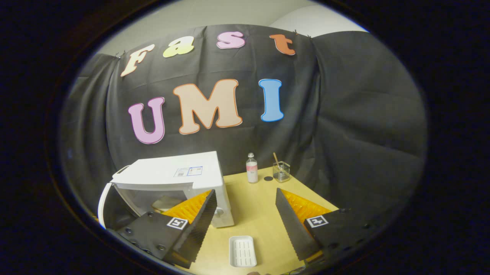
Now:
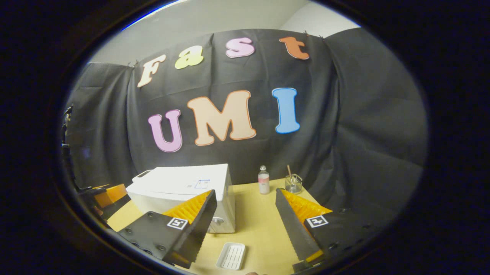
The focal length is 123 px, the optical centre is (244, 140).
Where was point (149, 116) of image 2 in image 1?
[130, 105]
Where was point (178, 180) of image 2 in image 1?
[167, 169]
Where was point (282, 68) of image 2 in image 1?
[269, 61]
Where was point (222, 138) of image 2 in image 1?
[207, 126]
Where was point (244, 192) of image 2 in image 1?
[232, 182]
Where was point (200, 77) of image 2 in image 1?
[188, 65]
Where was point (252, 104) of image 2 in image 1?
[239, 92]
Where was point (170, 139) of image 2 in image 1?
[152, 130]
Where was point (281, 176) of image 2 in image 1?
[268, 163]
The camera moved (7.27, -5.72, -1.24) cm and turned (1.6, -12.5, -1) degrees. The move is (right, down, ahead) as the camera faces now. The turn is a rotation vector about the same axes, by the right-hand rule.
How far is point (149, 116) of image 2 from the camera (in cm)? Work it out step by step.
Same point in image 1: (130, 105)
Lens distortion: too large to triangulate
Depth ≈ 66.4 cm
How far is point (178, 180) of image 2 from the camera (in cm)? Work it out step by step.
Same point in image 1: (167, 169)
Lens distortion: too large to triangulate
Depth ≈ 41.6 cm
